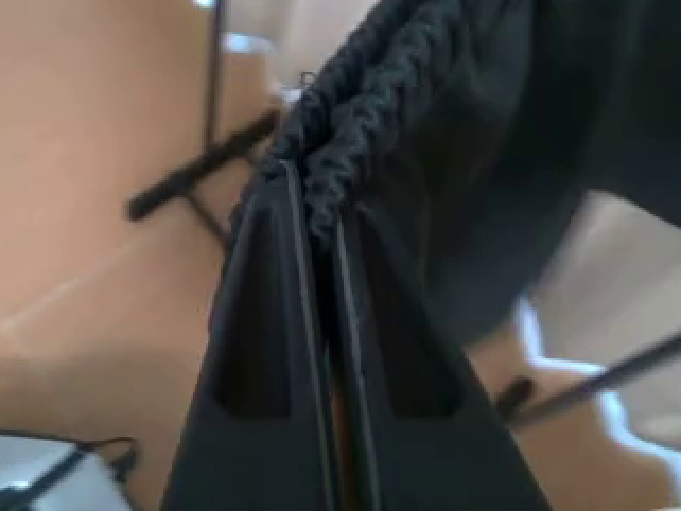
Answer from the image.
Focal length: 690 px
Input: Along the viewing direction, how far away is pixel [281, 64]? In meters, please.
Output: 1.53 meters
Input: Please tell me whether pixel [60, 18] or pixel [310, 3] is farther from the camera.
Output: pixel [60, 18]
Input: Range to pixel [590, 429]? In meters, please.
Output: 1.40 meters
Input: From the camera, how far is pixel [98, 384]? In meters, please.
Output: 1.24 meters
